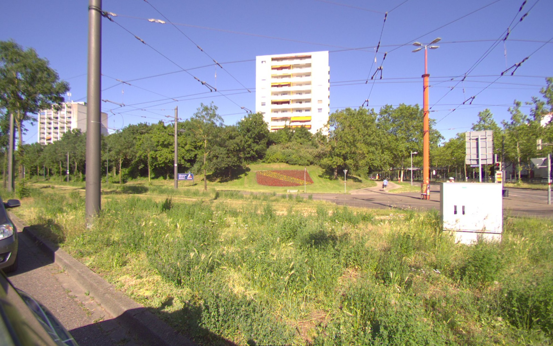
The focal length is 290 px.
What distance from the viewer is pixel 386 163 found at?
68.7 meters

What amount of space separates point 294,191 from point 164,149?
90.7ft

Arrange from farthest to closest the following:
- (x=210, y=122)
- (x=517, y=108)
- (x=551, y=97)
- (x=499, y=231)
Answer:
(x=517, y=108) > (x=551, y=97) > (x=210, y=122) > (x=499, y=231)

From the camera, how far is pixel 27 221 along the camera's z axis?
29.1ft

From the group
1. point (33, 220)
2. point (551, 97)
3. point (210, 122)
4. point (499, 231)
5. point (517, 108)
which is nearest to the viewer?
point (499, 231)

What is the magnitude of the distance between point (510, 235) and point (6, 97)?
23.9 metres

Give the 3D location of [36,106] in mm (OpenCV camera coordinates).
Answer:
(-12485, -3384, 15194)

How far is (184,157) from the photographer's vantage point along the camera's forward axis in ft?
177

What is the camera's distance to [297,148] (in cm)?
5536

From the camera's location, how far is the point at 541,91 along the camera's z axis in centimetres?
3637

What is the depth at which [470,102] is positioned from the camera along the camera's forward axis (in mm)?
14647

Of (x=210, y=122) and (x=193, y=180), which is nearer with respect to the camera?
(x=210, y=122)

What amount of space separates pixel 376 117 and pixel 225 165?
4674cm

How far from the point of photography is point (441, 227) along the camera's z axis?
6.83 meters

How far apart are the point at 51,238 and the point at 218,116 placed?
750 inches

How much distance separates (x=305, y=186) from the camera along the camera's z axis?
140 ft

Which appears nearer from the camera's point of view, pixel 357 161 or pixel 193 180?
pixel 357 161

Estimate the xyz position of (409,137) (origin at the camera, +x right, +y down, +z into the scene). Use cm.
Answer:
(3418, -845, 7155)

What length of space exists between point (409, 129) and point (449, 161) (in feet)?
55.1

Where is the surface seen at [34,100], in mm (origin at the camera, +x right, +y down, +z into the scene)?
(-12388, -3641, 15008)

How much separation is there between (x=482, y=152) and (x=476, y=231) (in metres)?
28.3

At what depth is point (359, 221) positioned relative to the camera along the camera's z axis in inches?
327

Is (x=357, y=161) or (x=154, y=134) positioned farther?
(x=154, y=134)
